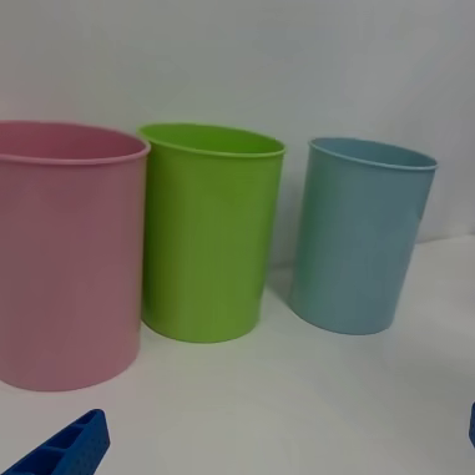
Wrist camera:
the light blue bin near [359, 235] tip-to-tip length: 254 mm.
the light blue bin near [359, 235] width, estimated: 139 mm.
distance camera to the pink bin near [59, 254]: 379 mm.
the lime green bin near [208, 230] depth value: 474 mm.
